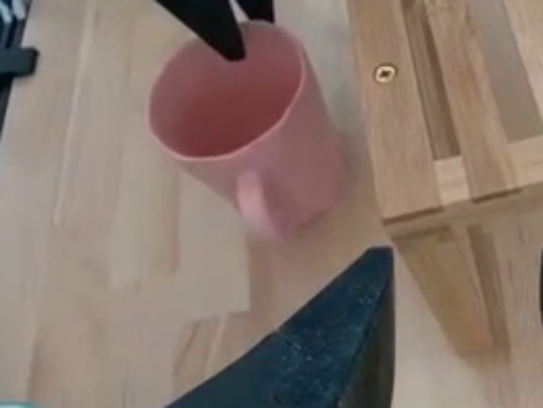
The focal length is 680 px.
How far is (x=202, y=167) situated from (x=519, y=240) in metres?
0.17

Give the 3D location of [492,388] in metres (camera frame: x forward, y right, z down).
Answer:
(0.332, 0.111, 0.093)

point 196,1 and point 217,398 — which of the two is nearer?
point 217,398

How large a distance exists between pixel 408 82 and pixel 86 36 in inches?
16.28

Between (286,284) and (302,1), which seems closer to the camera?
(286,284)

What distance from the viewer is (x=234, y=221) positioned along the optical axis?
440 millimetres

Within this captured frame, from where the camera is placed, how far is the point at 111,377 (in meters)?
0.42

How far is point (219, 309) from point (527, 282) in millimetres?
179

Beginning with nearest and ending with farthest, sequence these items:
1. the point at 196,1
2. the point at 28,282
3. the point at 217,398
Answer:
the point at 217,398 < the point at 196,1 < the point at 28,282

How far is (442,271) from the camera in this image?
0.24 m

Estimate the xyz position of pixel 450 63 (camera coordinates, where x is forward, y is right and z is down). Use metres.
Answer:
(0.224, 0.061, -0.048)

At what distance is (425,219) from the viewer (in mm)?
209

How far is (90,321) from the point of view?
0.45 meters

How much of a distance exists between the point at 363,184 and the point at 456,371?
0.424 feet

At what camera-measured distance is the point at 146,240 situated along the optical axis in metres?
0.46

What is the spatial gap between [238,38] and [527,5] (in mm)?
179

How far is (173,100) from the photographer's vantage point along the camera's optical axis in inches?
15.29

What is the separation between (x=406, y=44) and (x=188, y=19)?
15.3cm

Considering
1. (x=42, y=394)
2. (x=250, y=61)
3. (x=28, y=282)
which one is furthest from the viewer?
(x=28, y=282)

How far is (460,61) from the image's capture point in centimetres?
22.3

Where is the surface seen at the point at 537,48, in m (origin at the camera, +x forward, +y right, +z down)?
(0.213, 0.089, -0.052)

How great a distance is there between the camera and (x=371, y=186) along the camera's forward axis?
0.41 meters

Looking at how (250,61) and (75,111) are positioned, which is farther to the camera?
(75,111)
